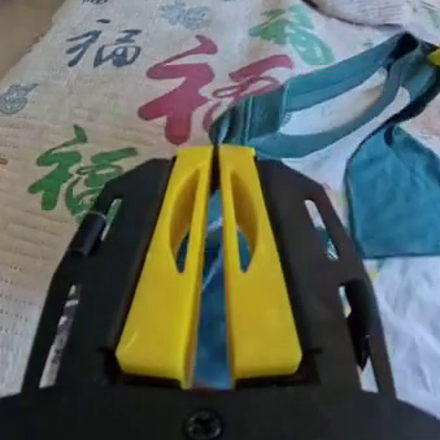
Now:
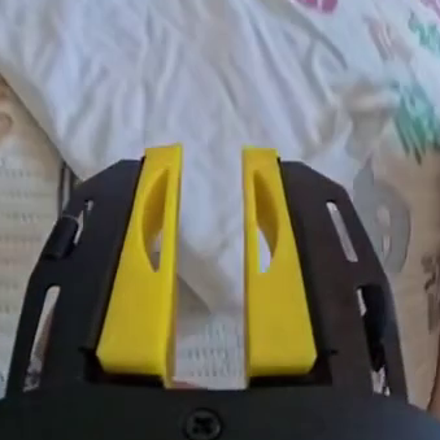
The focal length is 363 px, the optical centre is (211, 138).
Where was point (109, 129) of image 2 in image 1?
hidden
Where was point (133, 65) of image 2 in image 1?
hidden
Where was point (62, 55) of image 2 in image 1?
hidden
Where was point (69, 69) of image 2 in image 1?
hidden
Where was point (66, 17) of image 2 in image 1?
hidden
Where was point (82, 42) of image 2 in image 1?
hidden
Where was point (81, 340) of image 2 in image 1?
on the gripper
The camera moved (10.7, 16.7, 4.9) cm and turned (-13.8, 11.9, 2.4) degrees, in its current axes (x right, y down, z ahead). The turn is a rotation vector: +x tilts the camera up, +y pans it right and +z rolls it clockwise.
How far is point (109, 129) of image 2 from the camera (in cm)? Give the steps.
In image 1: hidden, so can't triangulate
Depth ≈ 24.0 cm
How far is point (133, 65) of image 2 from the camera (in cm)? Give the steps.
In image 1: hidden, so can't triangulate
Depth ≈ 27.4 cm
